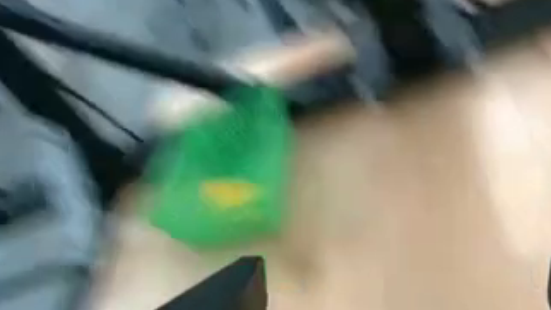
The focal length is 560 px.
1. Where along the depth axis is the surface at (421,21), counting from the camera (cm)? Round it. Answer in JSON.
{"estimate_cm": 52}
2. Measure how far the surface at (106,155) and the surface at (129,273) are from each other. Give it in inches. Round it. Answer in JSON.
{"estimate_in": 6}
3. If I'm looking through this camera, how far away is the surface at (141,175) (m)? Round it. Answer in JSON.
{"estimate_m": 0.66}
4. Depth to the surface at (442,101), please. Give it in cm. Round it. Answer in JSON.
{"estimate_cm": 51}
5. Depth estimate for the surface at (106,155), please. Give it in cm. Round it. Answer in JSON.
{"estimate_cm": 65}
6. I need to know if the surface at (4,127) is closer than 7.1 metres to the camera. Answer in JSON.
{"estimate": true}
